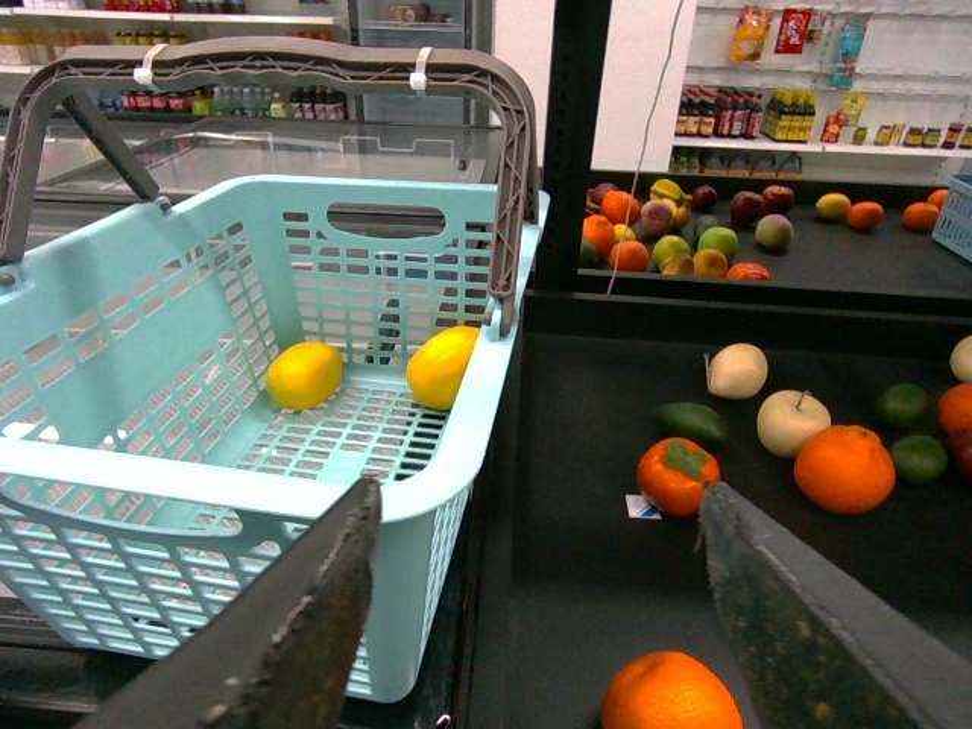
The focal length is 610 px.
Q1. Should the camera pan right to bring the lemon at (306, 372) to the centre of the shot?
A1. no

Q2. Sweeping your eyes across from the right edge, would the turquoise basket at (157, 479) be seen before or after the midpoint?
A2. after

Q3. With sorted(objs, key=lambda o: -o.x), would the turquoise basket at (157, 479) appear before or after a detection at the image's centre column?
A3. after

